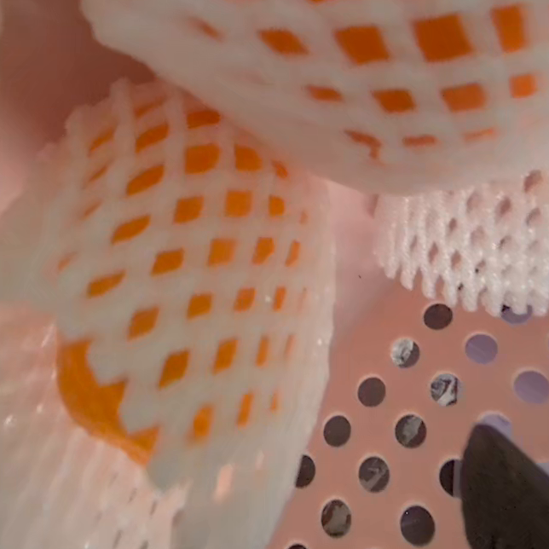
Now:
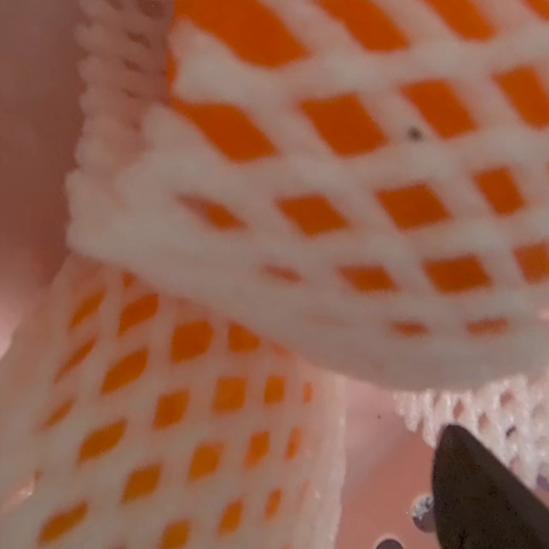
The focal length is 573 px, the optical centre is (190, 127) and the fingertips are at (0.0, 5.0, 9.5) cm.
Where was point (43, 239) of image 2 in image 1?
[45, 109]
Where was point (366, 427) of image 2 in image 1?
[351, 284]
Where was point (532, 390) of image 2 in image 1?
[499, 223]
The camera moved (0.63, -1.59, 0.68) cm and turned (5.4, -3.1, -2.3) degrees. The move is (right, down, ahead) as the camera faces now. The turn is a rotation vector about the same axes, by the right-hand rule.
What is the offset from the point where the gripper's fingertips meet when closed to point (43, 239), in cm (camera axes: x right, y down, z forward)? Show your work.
Same point in image 1: (45, 109)
Lens distortion: small, but non-square pixels can throw off triangulation
Depth by eye: about 11.7 cm
Right of the camera = (x - centre x) * depth / focal length = (43 - 190) * 11.7 / 573 = -3.0 cm
Down from the camera = (y - centre y) * depth / focal length = (239 - 127) * 11.7 / 573 = 2.3 cm
From the fingertips = (right, down, depth) - fingertips = (-3.0, 2.3, 11.7) - (0.0, 5.0, 9.5) = (-3.0, -2.7, 2.2) cm
Between the fingers? no
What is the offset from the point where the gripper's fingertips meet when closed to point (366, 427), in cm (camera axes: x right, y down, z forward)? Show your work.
Same point in image 1: (351, 284)
Lens distortion: small, but non-square pixels can throw off triangulation
Depth by eye: about 16.5 cm
Right of the camera: about 5.1 cm
Down from the camera: about 8.1 cm
From the fingertips = (right, down, depth) - fingertips = (5.1, 8.1, 16.5) - (0.0, 5.0, 9.5) = (5.1, 3.1, 7.0) cm
Between the fingers? no
